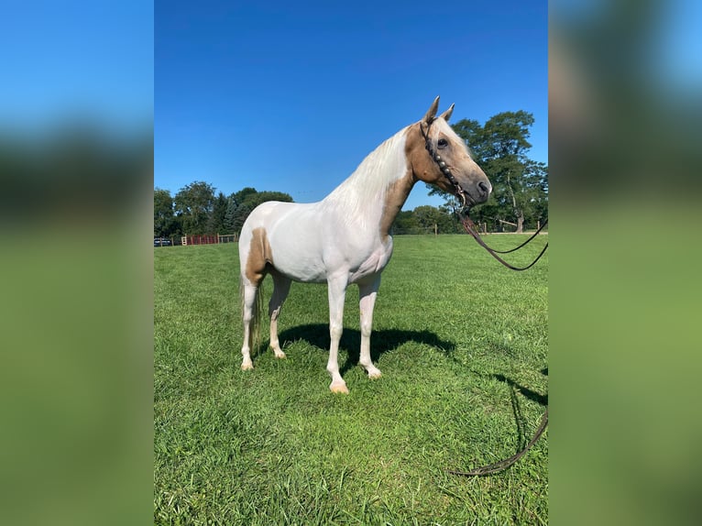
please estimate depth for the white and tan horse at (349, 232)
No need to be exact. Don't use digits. Two hundred ninety-nine centimetres.
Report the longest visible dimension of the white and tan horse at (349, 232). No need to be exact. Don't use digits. Two hundred twenty-five centimetres.
